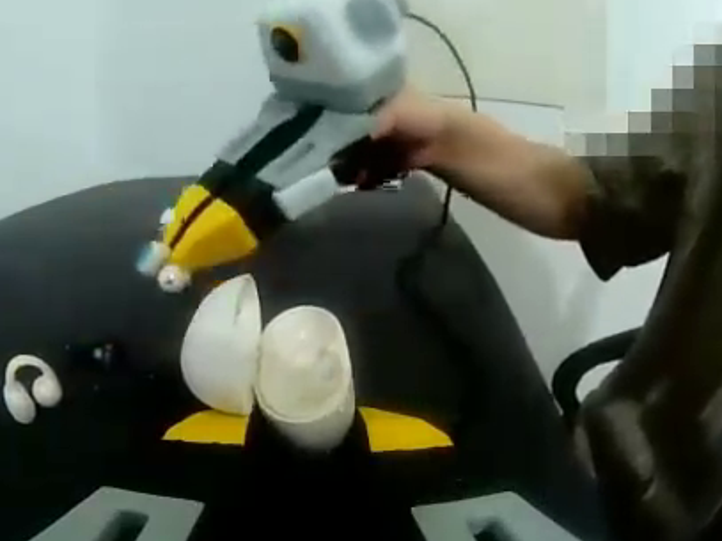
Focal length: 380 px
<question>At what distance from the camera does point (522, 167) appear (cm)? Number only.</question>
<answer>25.7</answer>
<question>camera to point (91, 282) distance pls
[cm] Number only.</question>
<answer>21.7</answer>
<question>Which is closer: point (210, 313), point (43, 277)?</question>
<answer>point (210, 313)</answer>
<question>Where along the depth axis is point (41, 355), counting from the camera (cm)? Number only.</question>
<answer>13.7</answer>
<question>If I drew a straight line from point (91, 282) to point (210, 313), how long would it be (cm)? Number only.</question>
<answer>18.7</answer>
